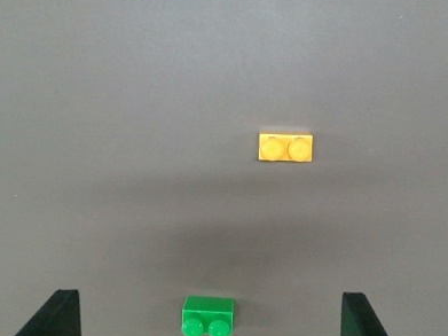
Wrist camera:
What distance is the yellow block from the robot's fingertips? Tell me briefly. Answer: Roughly 14.1 inches.
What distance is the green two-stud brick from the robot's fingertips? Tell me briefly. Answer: Roughly 16.4 inches.
